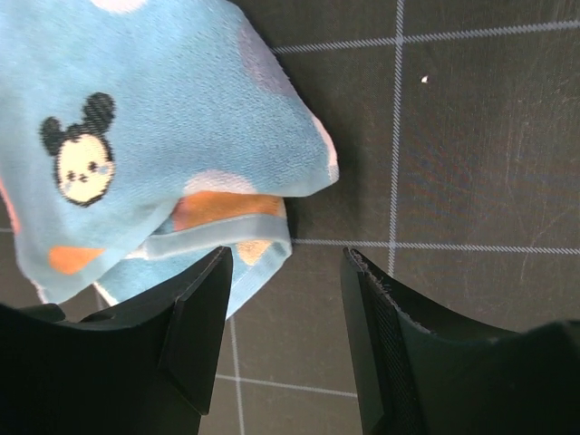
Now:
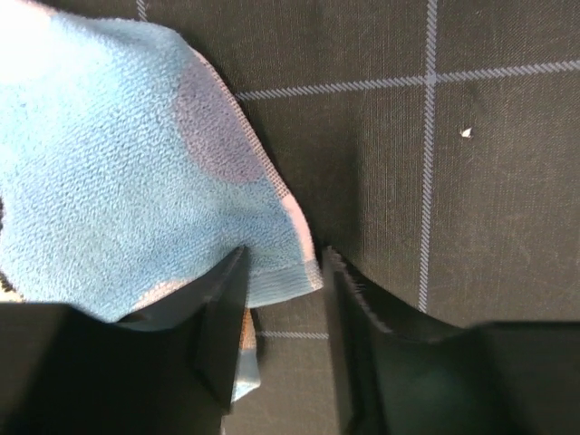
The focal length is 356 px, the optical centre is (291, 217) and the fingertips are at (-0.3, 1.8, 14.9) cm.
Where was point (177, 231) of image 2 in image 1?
[229, 137]
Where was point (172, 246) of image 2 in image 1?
[225, 148]
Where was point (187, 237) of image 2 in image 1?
[236, 145]
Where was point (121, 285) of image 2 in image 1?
[180, 166]
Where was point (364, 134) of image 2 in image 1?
[353, 79]
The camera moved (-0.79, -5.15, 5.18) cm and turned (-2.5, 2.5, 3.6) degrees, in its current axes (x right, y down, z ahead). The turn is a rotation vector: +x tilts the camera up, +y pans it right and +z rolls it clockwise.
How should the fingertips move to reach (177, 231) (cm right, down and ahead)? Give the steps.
Match in image 1: (229, 137)
Lens distortion: small
Corrected for the turn = (229, 137) rotated by (2.5, -2.5, -3.6) degrees = (207, 124)
Shift in y = 124 - 231 = -107 px
Pixels from centre = 124 - 217 = -93 px
Depth = (focal length * move down - pixels from centre * move ahead) / shift = (356 * (-5.15) - (-93) * 5.18) / (-107) = (-1833.4 - (-481.74)) / (-107) = -1351.66 / (-107) = 12.6 cm
Right of the camera = (x - centre x) * depth / focal length = (177 - 291) * 12.6 / 356 = -4.0 cm
Down from the camera = (y - centre y) * depth / focal length = (231 - 217) * 12.6 / 356 = 0.5 cm
From the fingertips = (right, down, depth) - fingertips = (-4.0, 0.5, 12.6) - (-0.3, 1.8, 14.9) = (-3.7, -1.3, -2.3) cm
Between the fingers? no
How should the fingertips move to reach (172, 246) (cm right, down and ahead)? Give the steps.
Match in image 1: (225, 148)
Lens distortion: small
Corrected for the turn = (225, 148) rotated by (2.5, -2.5, -3.6) degrees = (203, 136)
Shift in y = 136 - 246 = -110 px
Pixels from centre = 136 - 217 = -81 px
Depth = (focal length * move down - pixels from centre * move ahead) / shift = (356 * (-5.15) - (-81) * 5.18) / (-110) = (-1833.4 - (-419.58)) / (-110) = -1413.82 / (-110) = 12.9 cm
Right of the camera = (x - centre x) * depth / focal length = (172 - 291) * 12.9 / 356 = -4.3 cm
Down from the camera = (y - centre y) * depth / focal length = (246 - 217) * 12.9 / 356 = 1.1 cm
From the fingertips = (right, down, depth) - fingertips = (-4.3, 1.1, 12.9) - (-0.3, 1.8, 14.9) = (-4.0, -0.7, -2.0) cm
Between the fingers? no
